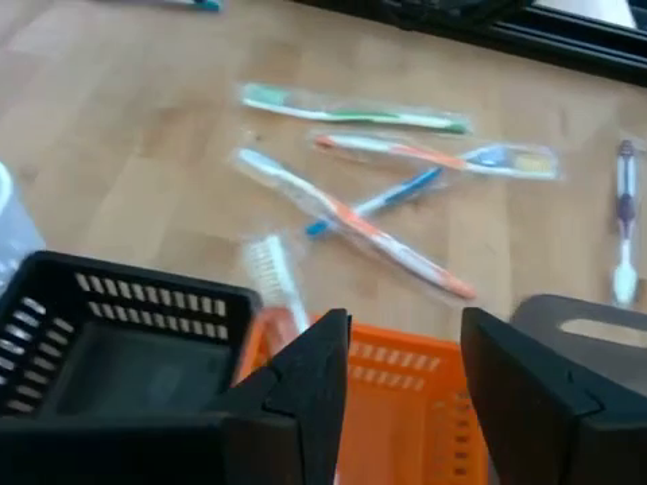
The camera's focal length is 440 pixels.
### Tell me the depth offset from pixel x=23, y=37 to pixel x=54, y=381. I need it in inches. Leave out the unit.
-5.4

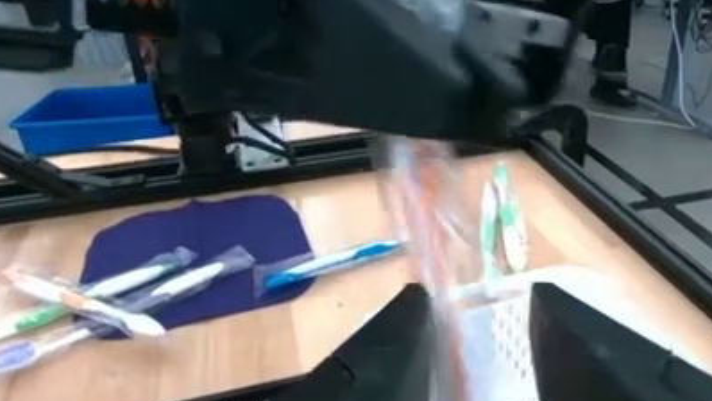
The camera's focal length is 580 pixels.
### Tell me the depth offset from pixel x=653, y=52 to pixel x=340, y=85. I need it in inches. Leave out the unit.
-131.0

